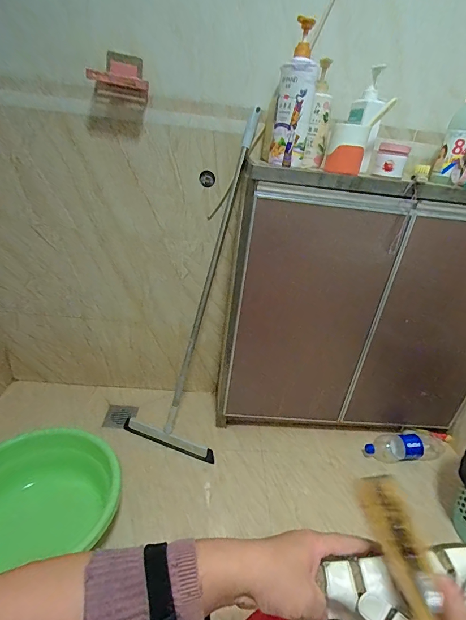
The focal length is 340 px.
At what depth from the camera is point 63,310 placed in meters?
1.103

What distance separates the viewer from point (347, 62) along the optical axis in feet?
2.695

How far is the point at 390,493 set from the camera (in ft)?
1.140

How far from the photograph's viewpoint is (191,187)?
3.042 feet

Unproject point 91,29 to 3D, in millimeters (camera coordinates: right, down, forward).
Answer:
(-398, -788, 941)

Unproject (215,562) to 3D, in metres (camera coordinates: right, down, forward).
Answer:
(-0.015, 0.221, 0.293)

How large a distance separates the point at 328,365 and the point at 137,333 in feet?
2.114

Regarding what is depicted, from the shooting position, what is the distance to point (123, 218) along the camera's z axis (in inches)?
37.94

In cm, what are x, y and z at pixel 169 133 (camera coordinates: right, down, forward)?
(-16.1, -45.1, 85.5)

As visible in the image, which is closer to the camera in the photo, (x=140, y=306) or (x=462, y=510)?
(x=462, y=510)

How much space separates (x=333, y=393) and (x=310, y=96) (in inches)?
31.03

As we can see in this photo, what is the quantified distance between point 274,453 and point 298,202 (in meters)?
0.734

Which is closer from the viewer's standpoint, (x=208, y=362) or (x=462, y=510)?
(x=462, y=510)

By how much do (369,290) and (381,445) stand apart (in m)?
0.517

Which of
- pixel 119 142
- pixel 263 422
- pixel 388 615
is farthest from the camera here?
pixel 263 422

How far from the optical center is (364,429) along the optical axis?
3.704 feet

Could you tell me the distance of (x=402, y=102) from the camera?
2.825ft

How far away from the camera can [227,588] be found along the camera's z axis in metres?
0.291

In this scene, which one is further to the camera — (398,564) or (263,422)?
(263,422)

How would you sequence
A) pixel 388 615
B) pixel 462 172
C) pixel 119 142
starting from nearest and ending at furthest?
1. pixel 388 615
2. pixel 462 172
3. pixel 119 142

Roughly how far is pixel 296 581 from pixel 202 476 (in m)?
0.676

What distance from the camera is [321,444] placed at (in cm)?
107.1

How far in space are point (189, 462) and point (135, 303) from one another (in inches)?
20.93
